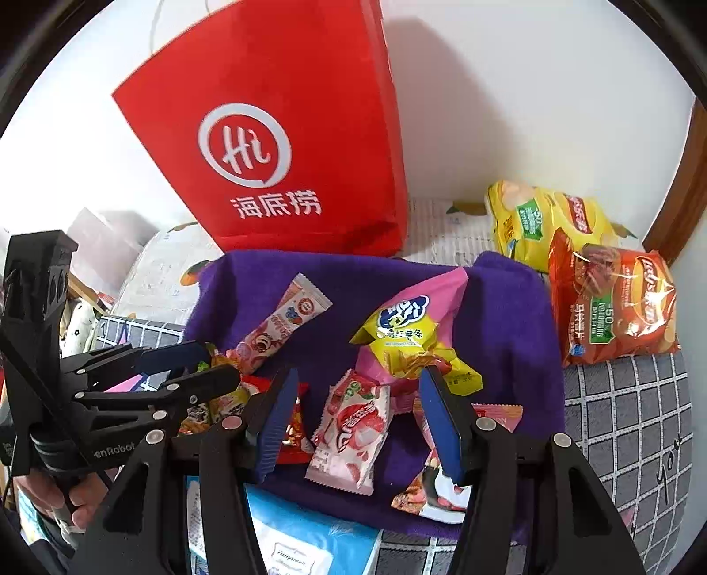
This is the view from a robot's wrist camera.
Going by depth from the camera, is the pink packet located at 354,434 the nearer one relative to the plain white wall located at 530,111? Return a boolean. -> True
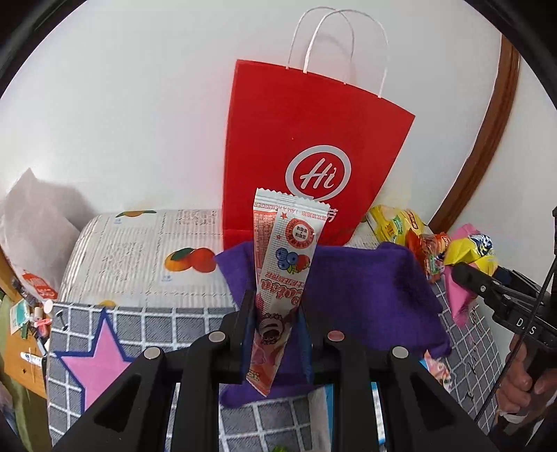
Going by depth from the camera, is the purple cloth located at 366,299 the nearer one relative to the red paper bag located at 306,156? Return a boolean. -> False
